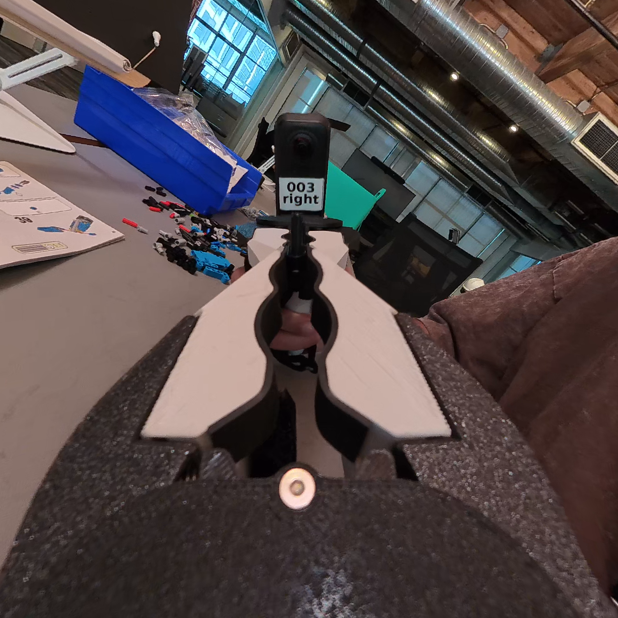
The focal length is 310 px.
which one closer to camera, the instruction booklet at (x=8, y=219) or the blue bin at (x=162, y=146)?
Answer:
The instruction booklet
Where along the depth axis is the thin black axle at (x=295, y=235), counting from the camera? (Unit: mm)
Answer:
~130 mm
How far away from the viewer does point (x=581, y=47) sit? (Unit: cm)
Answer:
~274.8 cm
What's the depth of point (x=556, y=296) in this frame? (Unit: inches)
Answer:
~14.5 in
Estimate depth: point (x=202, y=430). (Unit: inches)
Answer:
~2.6 in
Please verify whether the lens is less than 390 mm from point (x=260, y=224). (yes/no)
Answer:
Yes
